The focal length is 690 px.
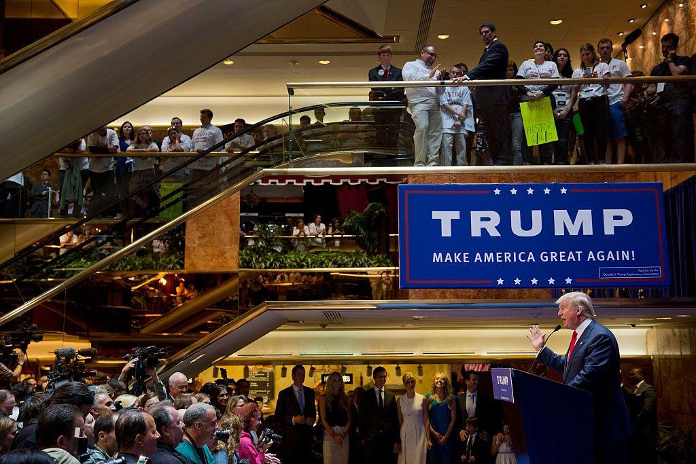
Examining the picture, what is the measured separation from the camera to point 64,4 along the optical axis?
126 centimetres

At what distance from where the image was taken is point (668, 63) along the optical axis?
30.8ft

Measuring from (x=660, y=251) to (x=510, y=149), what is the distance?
7.02 ft

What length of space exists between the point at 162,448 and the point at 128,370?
9.99 ft

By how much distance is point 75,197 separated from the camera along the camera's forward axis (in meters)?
8.57

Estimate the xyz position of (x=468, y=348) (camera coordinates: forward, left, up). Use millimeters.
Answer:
(12211, -2120, -2054)

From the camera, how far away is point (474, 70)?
28.8 feet

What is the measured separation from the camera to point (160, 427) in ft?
11.5

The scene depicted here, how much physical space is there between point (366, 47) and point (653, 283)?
8910mm

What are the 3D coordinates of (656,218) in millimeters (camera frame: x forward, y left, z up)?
(8312, -3695, 163)

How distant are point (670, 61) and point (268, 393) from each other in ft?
26.6

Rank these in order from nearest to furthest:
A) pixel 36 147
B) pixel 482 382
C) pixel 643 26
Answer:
1. pixel 36 147
2. pixel 482 382
3. pixel 643 26

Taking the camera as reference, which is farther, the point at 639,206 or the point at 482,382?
the point at 482,382

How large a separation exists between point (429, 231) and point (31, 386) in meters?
4.62

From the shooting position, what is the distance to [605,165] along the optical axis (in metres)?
8.60

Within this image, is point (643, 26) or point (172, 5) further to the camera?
point (643, 26)

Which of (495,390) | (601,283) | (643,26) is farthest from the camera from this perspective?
(643,26)

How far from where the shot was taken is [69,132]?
36.3 inches

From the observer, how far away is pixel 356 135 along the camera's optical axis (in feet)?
28.1

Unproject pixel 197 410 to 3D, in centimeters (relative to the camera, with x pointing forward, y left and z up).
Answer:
(396, 86, -102)

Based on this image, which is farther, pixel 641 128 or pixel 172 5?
pixel 641 128

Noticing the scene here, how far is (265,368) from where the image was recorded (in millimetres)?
12141

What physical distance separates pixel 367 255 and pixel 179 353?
271 centimetres
